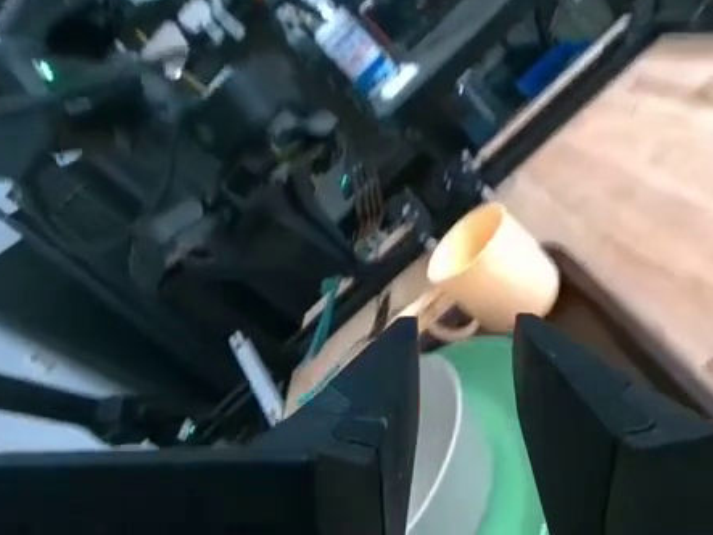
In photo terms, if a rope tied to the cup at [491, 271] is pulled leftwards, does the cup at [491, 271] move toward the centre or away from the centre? toward the centre
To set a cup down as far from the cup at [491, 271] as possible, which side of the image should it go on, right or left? left
